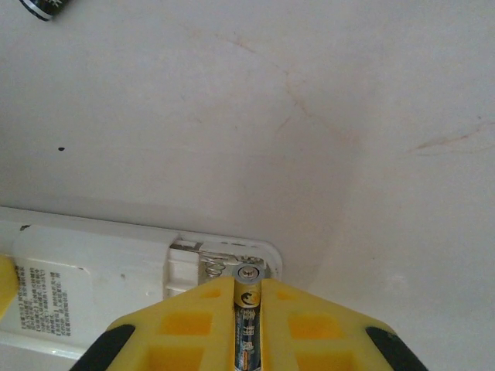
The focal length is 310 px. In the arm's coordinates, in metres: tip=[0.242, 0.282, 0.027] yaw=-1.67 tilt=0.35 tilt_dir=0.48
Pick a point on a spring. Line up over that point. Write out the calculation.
Spring: at (213, 268)
Spot straight below the gripper: (250, 294)
Gap right in the image ≈ -0.012 m
Gap up in the image ≈ 0.007 m
Image right, in the arm's axes = (cos(yaw), sin(yaw)) = (cos(-1.67), sin(-1.67)) = (-0.099, -0.995)
Image up, in the arm's axes = (-sin(yaw), cos(yaw)) = (0.995, -0.099)
Move = gap right × image right + gap up × image up = -0.012 × (-0.099, -0.995) + 0.007 × (0.995, -0.099) = (0.008, 0.011) m
New position = tip + move = (0.242, 0.282) + (0.008, 0.011) = (0.250, 0.293) m
Distance to move = √(0.008² + 0.011²) = 0.014 m
Lined up before the move (within 0.02 m)? 0.014 < 0.02, so yes
